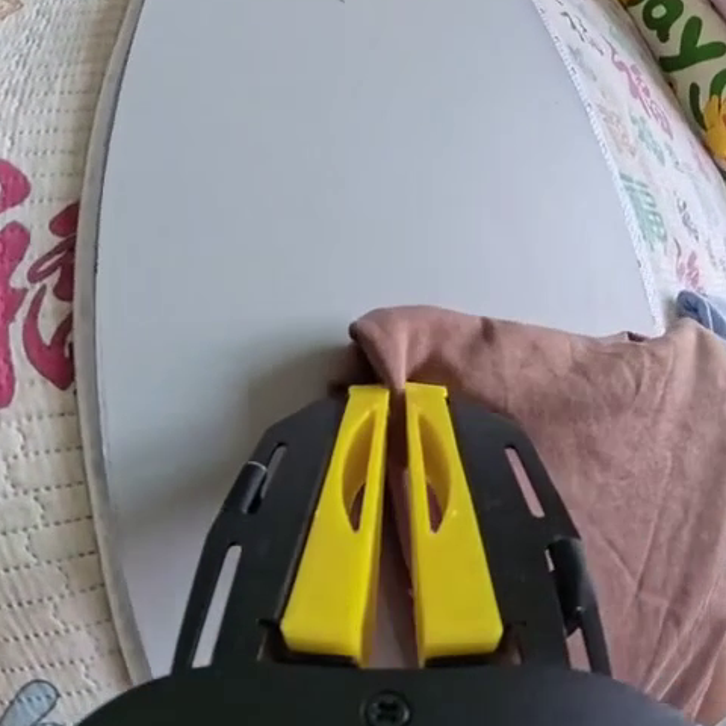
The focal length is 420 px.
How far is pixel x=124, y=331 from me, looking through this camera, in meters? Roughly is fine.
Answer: 0.14 meters.
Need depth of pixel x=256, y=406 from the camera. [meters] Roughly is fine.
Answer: 0.16 meters.
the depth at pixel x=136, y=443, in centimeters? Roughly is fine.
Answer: 13 centimeters.
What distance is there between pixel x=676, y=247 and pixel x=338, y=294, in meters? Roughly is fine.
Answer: 0.50 meters.
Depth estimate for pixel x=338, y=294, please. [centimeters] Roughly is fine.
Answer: 18 centimeters.
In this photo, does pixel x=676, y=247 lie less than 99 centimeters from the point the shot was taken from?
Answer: Yes.
